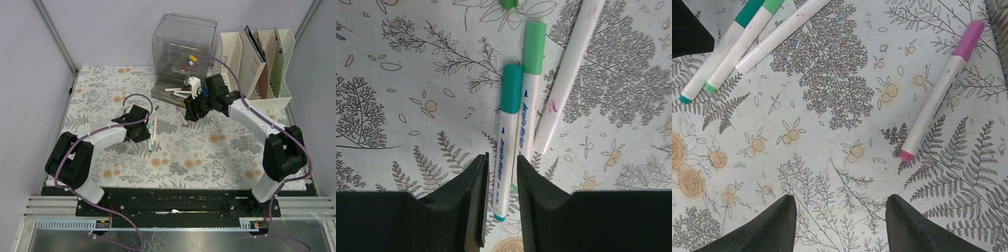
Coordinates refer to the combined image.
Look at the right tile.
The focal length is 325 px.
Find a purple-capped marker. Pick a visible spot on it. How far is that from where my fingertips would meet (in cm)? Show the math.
Where the fingertips would meet: at (840, 201), depth ≈ 14.9 cm
Purple-capped marker: at (936, 99), depth ≈ 25.9 cm
Ahead = object depth - fingertip depth = 25.9 - 14.9 = 11.0 cm
Right of the fingertips ≈ 7.6 cm
Down from the fingertips ≈ -6.9 cm
Distance = sqrt(ahead^2 + right^2 + down^2) = sqrt(11.0^2 + 7.6^2 + (-6.9)^2) = 15.0 cm
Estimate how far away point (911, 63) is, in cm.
27.2
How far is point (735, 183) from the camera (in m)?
0.312
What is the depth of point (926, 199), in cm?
27.6
